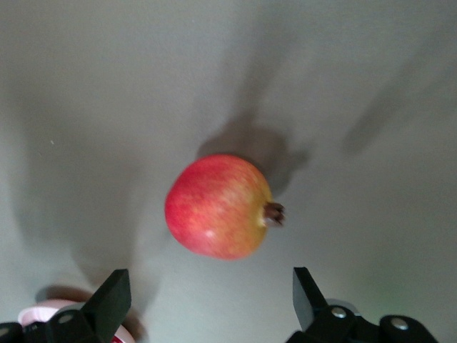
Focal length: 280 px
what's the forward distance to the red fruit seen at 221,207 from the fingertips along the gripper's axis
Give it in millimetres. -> Close to 10 mm.
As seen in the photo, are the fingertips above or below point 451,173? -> In the photo, the fingertips are below point 451,173.
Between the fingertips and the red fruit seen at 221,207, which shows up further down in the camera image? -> The fingertips are further down in the camera image.
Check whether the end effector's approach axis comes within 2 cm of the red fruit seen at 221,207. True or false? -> False.
